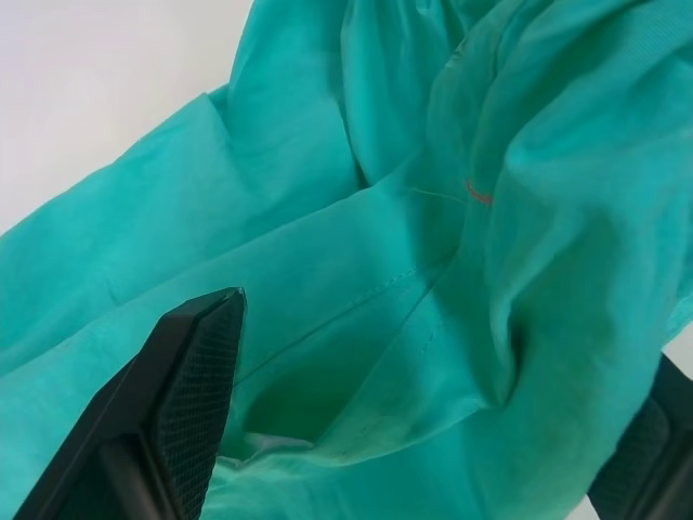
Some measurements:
closest to cam between the point at [188, 376] and the point at [235, 465]?
(A) the point at [235, 465] (B) the point at [188, 376]
=> (B) the point at [188, 376]
closest to cam between the point at [44, 293] and the point at [567, 485]?
(A) the point at [567, 485] (B) the point at [44, 293]
=> (A) the point at [567, 485]
Tell me the distance between the point at [561, 107] and the point at [217, 438].
(A) 1.8 centimetres (B) 3.9 centimetres (C) 8.5 centimetres (D) 0.8 centimetres
=> (C) 8.5 centimetres
How far into the scene is the point at [561, 107], counting from the camera?
(A) 6.5 centimetres (B) 11.0 centimetres
=> (A) 6.5 centimetres
Please estimate how far the point at [188, 376] lies from the point at [561, 447].
(A) 11.0 centimetres (B) 3.5 centimetres (C) 6.2 centimetres
=> (C) 6.2 centimetres
How far is the point at [44, 293] located from the point at [567, 485]?
(A) 3.4 centimetres (B) 1.6 centimetres (C) 7.5 centimetres (D) 16.4 centimetres
=> (D) 16.4 centimetres
How far is the point at [217, 438] from me, looking through this camera?
(A) 8.4 centimetres (B) 17.0 centimetres (C) 4.1 centimetres
=> (A) 8.4 centimetres
